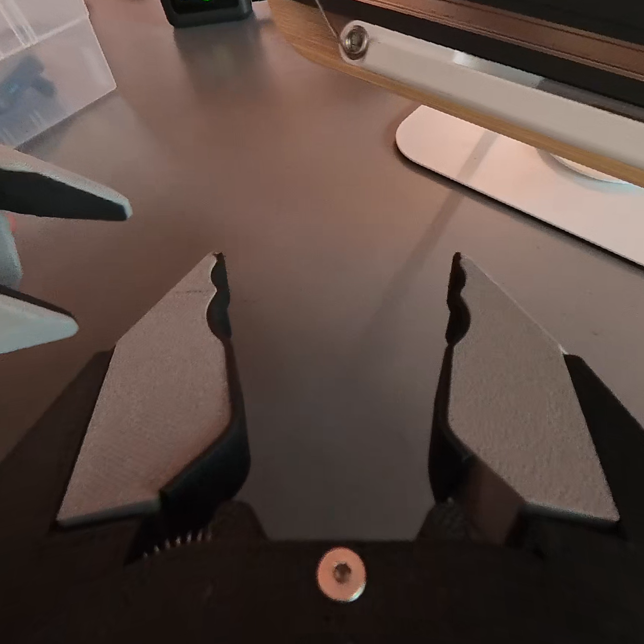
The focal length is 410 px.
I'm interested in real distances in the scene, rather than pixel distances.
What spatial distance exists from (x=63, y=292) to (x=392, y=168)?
198 millimetres

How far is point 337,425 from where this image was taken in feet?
0.572

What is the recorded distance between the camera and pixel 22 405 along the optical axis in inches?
7.57

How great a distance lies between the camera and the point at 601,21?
0.112m

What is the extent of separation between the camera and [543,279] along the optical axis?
0.652 feet

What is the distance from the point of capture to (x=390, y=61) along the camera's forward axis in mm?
143

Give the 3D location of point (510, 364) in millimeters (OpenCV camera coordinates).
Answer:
(40, 8, 86)

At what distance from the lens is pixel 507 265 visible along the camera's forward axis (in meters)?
0.205

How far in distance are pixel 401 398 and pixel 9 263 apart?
152 mm

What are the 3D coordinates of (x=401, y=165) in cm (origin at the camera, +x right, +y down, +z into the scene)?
(5.1, -9.9, 24.8)

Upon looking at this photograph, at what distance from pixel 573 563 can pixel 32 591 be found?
0.070m

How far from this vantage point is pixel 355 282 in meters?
0.208

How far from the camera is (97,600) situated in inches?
2.03

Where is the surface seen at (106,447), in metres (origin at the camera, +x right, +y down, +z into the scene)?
(-0.036, 0.020, 0.073)

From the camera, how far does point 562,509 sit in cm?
6.2
